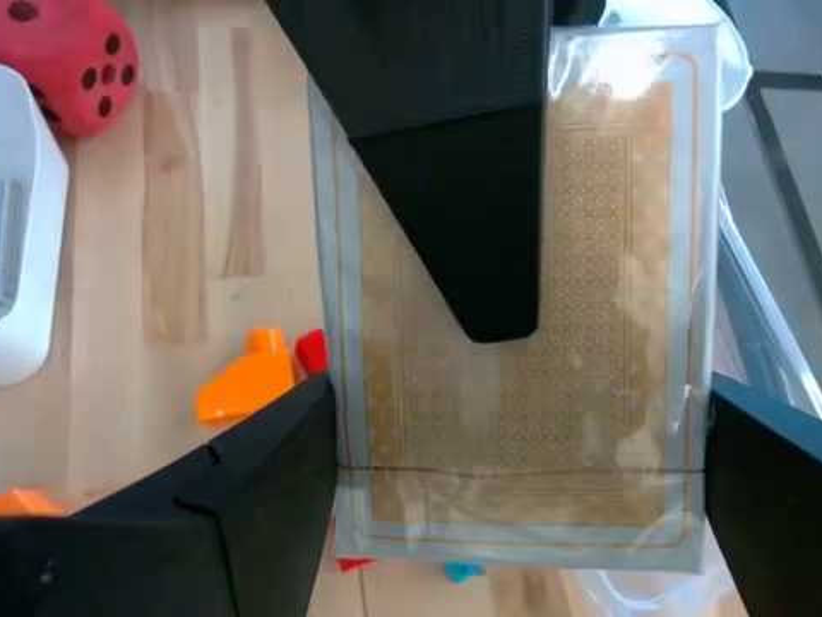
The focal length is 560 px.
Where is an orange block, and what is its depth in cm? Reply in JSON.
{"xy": [257, 377], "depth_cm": 37.3}
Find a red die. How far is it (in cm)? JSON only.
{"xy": [64, 40], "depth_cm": 36.8}
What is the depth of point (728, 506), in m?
0.087
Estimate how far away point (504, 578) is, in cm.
40.0
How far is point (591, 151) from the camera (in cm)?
8.5
